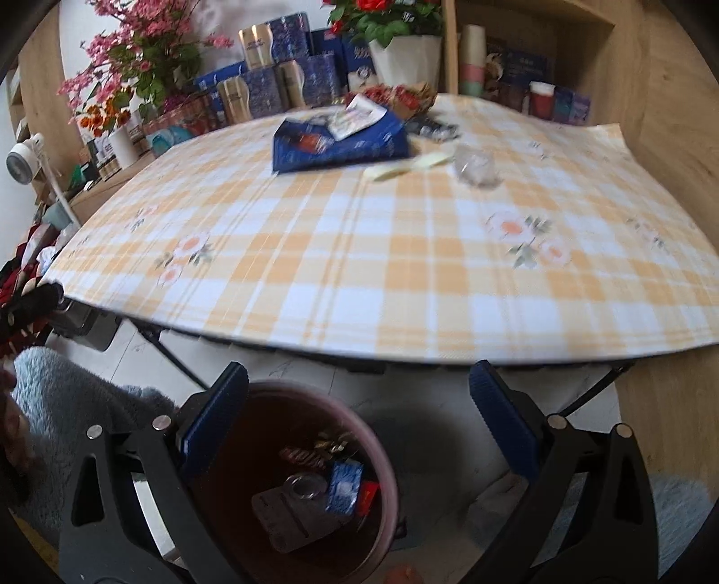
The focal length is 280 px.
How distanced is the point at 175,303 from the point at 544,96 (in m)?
0.780

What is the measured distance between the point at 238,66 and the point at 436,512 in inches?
54.43

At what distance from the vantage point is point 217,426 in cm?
7.4

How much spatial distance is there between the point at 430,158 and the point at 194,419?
0.974 ft

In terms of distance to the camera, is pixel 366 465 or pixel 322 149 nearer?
pixel 322 149

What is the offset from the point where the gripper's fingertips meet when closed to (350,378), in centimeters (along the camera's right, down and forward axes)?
(-2.5, 18.0, 50.6)

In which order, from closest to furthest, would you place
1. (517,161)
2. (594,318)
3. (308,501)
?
(594,318) → (517,161) → (308,501)

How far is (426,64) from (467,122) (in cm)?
22.7

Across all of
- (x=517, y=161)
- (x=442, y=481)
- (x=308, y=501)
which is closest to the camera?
(x=517, y=161)

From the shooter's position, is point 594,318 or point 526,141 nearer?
point 594,318

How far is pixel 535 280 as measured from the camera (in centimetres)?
15.0

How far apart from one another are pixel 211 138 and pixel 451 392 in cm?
82.4

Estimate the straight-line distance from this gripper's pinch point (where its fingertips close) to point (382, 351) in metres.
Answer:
0.011

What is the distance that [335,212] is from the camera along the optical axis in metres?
0.215

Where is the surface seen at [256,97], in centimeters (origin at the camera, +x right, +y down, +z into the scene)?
(-32.0, -59.1, 66.5)

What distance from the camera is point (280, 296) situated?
162 millimetres

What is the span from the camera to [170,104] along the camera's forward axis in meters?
0.715

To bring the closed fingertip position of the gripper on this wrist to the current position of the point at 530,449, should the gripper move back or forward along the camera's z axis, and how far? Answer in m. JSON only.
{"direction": "back", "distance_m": 0.072}

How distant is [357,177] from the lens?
25.3 cm

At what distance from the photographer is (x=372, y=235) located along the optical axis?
191 mm

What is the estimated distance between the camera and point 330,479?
13.49 inches

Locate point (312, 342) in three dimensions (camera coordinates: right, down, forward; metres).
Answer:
(-0.024, 0.028, 0.139)

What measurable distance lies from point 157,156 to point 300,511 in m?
1.047

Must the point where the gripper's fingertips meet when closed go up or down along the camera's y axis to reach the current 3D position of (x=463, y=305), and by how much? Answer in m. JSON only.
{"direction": "up", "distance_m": 0.027}

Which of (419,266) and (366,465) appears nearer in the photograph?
(419,266)

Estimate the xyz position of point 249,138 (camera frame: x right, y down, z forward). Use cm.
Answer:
(-20.5, -27.8, 43.0)

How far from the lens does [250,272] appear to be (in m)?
0.180
